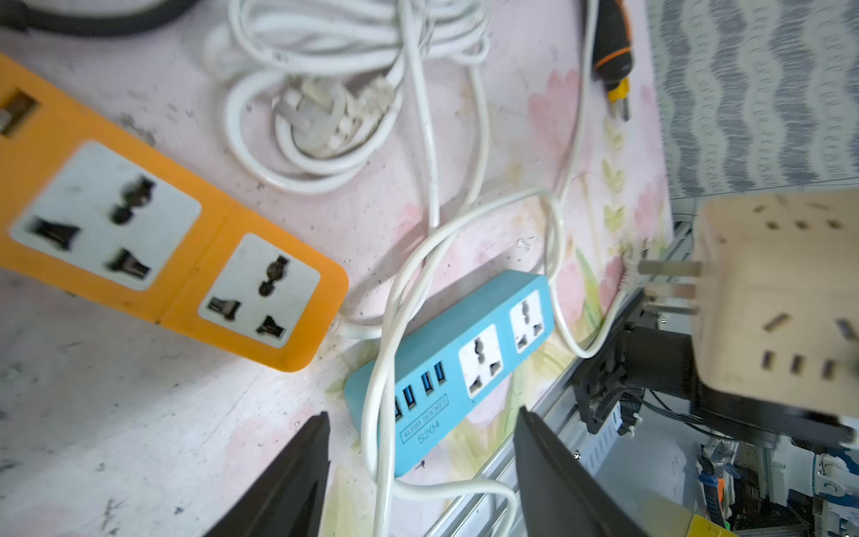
**Suppose a coordinate system puts the orange power strip seen at x=176, y=241 at a lower x than the plug seen at x=777, y=301. Toward which image side, left or right, does x increase?**
right

**To give the orange power strip seen at x=176, y=241 more sideways clearance from the plug seen at x=777, y=301, which way should the orange power strip seen at x=176, y=241 be slid in the image, right or left?**
left

